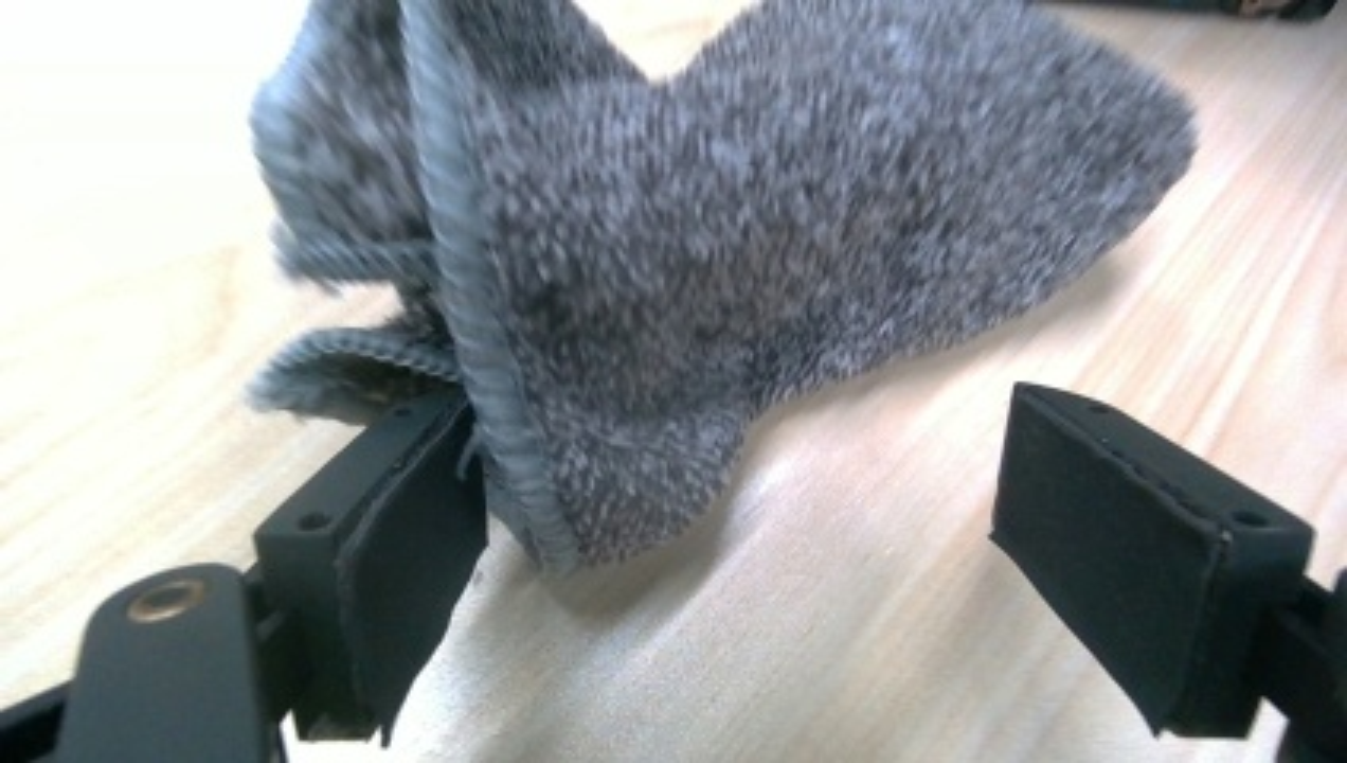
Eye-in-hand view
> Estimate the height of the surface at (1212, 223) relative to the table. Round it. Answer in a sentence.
Measured up from the table, the surface at (1212, 223) is at 0 centimeters.
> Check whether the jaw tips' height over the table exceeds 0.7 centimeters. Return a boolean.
true
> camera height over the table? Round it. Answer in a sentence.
The camera is 12 centimeters above the table.
